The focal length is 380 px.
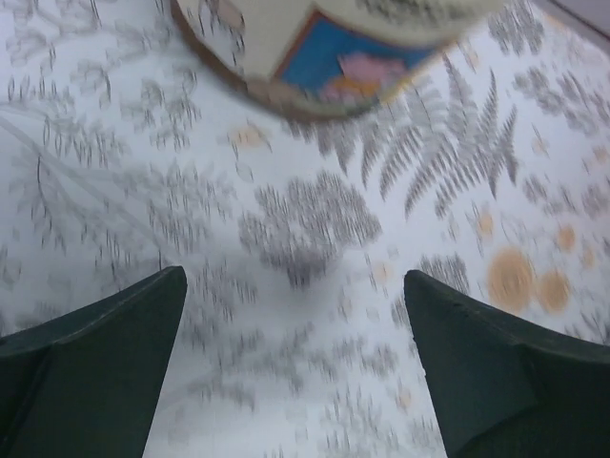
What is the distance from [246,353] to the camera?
17.6 centimetres

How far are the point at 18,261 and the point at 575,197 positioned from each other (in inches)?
12.69

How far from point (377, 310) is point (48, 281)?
6.05 inches

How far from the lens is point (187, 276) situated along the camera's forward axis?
16.7 centimetres

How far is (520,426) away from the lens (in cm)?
7.2

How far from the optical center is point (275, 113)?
0.180m

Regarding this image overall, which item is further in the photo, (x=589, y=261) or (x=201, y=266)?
(x=589, y=261)

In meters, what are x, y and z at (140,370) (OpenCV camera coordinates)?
(-0.046, 0.041, 0.109)

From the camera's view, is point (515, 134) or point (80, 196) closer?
point (80, 196)

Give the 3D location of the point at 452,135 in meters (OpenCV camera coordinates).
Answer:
(0.091, -0.057, 0.218)

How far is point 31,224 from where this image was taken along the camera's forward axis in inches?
5.75

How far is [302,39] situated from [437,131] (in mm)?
127

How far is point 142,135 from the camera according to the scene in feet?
0.525

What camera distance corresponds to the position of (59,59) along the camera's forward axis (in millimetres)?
149

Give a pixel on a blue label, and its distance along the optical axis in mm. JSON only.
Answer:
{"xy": [324, 38], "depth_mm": 111}

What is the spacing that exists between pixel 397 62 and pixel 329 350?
136 mm

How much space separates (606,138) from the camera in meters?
0.267

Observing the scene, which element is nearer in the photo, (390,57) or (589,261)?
(390,57)
